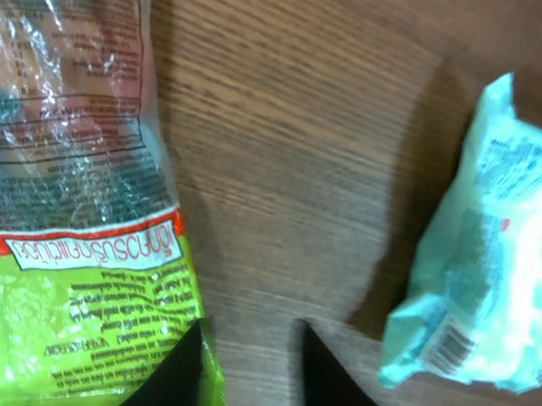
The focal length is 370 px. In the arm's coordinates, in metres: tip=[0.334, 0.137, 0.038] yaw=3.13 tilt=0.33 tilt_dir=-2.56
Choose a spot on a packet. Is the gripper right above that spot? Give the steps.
Packet: pixel (475, 326)
Going straight down, the gripper lands at: (216, 262)
Offset right in the picture ≈ 0.093 m
Offset up in the picture ≈ -0.023 m
Picture right, in the arm's axes = (cos(yaw), sin(yaw)) = (cos(3.13), sin(3.13)) = (-1.000, 0.012)
Picture up, in the arm's axes = (-sin(yaw), cos(yaw)) = (-0.012, -1.000)
Move = offset right × picture right + offset up × picture up = 0.093 × (-1.000, 0.012) + (-0.023) × (-0.012, -1.000) = (-0.093, 0.024) m
New position = tip + move = (0.334, 0.137) + (-0.093, 0.024) = (0.241, 0.161) m
Distance to move = √((-0.093)² + 0.024²) = 0.096 m
Lined up (within 0.02 m)? 0.096 ≥ 0.02, so no
